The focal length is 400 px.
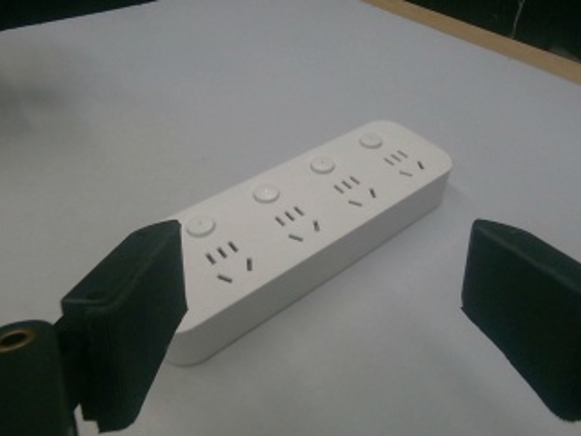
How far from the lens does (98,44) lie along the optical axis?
43.4 centimetres

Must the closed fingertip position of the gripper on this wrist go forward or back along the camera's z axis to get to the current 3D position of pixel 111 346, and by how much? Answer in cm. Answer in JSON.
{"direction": "back", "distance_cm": 4.8}

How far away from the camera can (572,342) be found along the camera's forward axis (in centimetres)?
7.0

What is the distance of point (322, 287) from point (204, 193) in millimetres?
108

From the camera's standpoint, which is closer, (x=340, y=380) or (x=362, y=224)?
(x=340, y=380)

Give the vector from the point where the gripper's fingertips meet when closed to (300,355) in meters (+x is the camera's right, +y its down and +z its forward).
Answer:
(-0.001, 0.059, 0.081)

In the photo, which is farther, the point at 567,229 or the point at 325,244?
the point at 567,229

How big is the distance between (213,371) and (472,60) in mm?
400

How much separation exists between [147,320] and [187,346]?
10.6 cm

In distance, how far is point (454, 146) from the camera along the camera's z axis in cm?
31.2

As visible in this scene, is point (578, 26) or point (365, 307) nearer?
point (365, 307)

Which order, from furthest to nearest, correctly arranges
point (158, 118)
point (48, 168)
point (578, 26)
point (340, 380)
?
1. point (578, 26)
2. point (158, 118)
3. point (48, 168)
4. point (340, 380)

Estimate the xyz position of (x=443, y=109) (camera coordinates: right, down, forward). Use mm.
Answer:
(135, -95, 349)

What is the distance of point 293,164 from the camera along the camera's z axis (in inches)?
9.61

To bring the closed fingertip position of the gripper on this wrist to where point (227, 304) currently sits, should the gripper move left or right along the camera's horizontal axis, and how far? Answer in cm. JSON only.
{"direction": "left", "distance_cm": 3.4}

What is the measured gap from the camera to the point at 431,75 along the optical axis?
0.392 metres

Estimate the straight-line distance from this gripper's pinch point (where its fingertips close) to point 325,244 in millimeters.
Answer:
88

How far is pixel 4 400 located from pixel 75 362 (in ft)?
0.049

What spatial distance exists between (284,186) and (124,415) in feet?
0.563

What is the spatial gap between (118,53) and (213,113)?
168mm

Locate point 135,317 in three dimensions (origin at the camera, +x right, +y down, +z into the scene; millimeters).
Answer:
(-29, 18, 71)

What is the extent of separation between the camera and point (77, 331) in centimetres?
6.5

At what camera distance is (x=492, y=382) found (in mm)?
187

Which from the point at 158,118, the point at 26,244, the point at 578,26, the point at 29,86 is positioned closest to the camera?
the point at 26,244

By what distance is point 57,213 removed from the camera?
0.256 metres

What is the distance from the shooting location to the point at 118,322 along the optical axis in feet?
0.214

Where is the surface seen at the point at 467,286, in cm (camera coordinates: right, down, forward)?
(4.3, 1.7, 9.8)
